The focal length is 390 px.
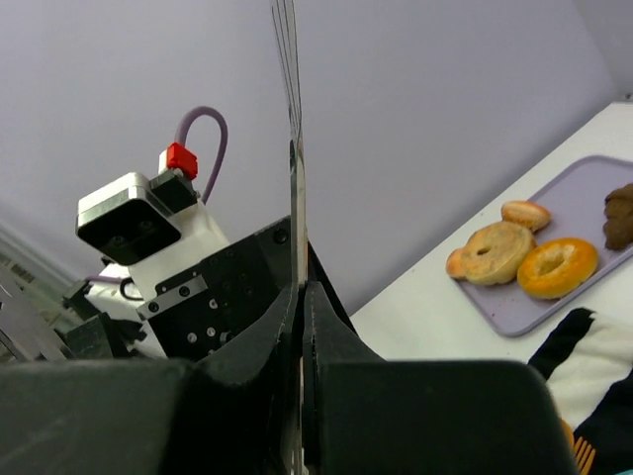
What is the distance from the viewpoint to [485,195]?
0.786m

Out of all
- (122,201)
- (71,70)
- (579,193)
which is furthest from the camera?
(71,70)

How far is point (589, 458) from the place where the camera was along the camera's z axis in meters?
0.339

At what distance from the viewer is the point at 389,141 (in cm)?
73.7

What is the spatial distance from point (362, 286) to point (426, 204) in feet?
0.723

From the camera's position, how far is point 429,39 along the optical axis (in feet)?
2.220

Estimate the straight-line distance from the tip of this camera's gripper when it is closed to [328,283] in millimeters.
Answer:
63

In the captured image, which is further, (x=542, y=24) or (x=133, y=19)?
(x=542, y=24)

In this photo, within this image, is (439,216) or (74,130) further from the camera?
(439,216)

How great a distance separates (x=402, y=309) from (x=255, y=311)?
1.831 feet

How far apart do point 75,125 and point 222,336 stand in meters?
0.640

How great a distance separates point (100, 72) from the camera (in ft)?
2.132

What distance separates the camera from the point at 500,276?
0.560 m

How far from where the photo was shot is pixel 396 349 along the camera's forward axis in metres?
0.665

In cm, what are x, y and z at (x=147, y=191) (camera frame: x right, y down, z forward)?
(-9.4, -2.7, 21.5)

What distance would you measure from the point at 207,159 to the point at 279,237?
1.818 feet

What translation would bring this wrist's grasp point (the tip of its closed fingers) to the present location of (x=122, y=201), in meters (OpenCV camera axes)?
(-0.100, -0.040, 0.060)

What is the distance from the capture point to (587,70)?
2.321 feet

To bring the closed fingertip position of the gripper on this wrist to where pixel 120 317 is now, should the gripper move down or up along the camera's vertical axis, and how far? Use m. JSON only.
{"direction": "down", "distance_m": 0.073}

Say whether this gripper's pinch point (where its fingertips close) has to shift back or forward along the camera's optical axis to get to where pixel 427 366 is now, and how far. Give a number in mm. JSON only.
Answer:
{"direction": "back", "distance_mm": 117}

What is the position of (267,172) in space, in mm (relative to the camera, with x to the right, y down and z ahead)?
(-96, -127, 738)

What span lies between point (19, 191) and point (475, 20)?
87.6cm

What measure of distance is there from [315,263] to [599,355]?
1.222ft

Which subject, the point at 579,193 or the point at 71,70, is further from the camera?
the point at 71,70

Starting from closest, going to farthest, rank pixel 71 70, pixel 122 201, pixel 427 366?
pixel 427 366 → pixel 122 201 → pixel 71 70

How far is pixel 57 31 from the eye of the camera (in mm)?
622

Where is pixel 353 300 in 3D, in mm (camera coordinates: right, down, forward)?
(77, 132, 860)
